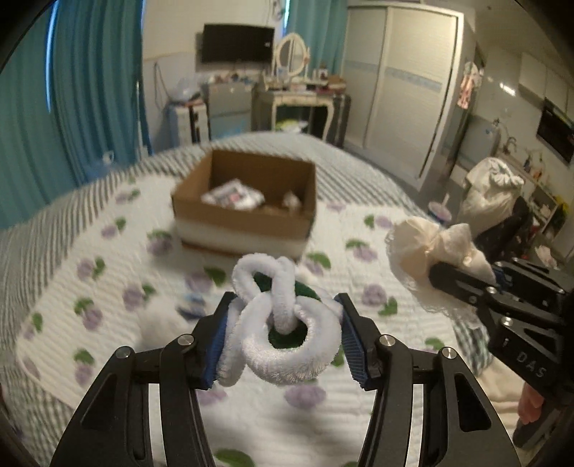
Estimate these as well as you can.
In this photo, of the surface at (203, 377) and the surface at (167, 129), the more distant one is the surface at (167, 129).
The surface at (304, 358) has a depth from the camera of 7.8 centimeters.
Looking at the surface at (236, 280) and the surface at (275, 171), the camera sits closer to the surface at (236, 280).
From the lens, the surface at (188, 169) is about 52.6 centimeters away.
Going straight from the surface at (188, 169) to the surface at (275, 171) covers 25.1 centimeters.
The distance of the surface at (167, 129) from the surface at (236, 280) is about 224.7 centimeters.
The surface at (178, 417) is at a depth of 4.2 centimeters.
